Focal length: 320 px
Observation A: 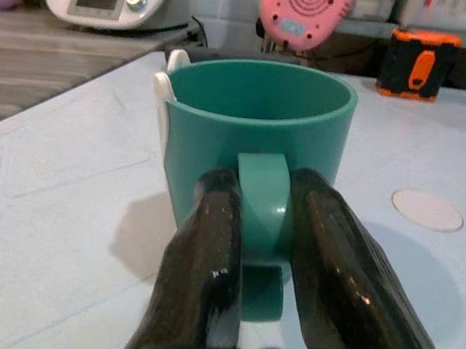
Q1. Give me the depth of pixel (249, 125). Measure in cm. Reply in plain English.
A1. About 9.3 cm from the camera.

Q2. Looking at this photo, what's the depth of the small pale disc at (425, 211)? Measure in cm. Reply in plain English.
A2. Depth: 23.0 cm.

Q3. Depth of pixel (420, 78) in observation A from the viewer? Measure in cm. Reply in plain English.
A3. Looks like 43.6 cm.

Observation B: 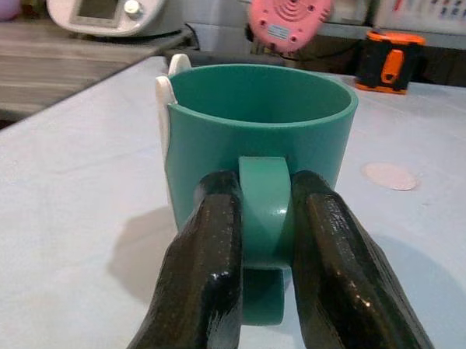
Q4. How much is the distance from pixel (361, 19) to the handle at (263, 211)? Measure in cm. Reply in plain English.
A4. Approximately 62.4 cm.

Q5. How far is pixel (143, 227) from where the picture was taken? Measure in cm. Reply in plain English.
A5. I'd say 20.7 cm.

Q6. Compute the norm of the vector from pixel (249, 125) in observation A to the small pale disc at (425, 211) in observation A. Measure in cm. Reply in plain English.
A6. It comes to 19.8 cm.

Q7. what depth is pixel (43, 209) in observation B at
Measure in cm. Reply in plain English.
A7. It's roughly 21.5 cm from the lens.

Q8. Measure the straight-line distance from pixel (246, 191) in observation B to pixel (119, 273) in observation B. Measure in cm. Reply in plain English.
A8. roughly 12.2 cm

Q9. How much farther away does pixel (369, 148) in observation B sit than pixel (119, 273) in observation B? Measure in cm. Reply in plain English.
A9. 15.7 cm more distance.

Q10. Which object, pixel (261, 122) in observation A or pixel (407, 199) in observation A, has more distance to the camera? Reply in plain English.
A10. Pixel (407, 199) in observation A is more distant.

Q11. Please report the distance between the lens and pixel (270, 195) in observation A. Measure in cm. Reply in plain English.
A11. 8.3 cm from the camera.

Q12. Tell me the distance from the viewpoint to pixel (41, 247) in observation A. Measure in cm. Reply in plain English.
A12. It's about 17.1 cm away.

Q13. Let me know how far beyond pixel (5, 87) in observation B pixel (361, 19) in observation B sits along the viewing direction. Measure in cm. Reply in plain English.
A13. I'd say 17.1 cm.

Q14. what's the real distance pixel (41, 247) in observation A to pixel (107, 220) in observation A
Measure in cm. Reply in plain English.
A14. Looks like 3.7 cm.

